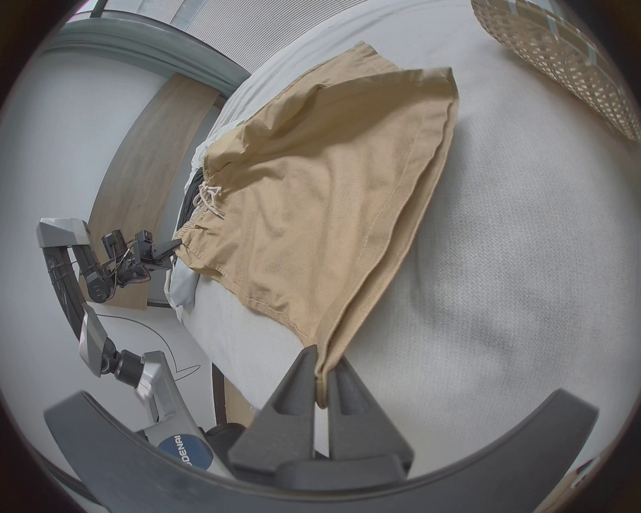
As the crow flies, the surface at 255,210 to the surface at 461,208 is 23.3 cm.
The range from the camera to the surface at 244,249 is 23.2 cm.
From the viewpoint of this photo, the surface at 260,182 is 23.4 cm away.
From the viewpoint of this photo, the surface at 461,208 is 9.2 cm away.
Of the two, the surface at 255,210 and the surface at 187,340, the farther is the surface at 187,340.
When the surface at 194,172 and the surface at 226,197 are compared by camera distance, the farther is the surface at 194,172.
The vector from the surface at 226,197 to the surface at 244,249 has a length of 14.4 cm.
